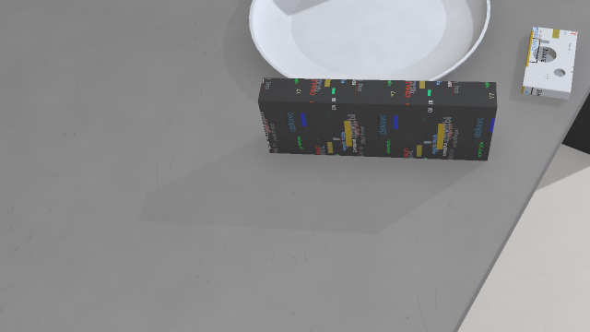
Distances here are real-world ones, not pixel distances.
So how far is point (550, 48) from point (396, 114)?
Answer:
22.0 cm
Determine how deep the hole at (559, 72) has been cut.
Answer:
0.4 cm
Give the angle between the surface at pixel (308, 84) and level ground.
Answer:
0°
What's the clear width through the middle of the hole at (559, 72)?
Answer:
1.1 cm
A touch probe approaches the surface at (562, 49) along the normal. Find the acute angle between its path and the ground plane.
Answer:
90°
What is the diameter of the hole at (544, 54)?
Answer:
2.4 cm
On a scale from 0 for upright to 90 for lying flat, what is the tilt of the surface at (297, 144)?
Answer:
0°
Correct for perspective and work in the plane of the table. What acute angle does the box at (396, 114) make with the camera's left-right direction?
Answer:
7°
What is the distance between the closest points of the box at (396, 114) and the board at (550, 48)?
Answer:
7.0 cm
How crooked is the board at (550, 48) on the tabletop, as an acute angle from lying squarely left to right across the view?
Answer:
73°
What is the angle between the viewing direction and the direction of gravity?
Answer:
37°
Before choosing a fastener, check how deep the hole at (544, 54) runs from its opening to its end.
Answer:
1.0 cm
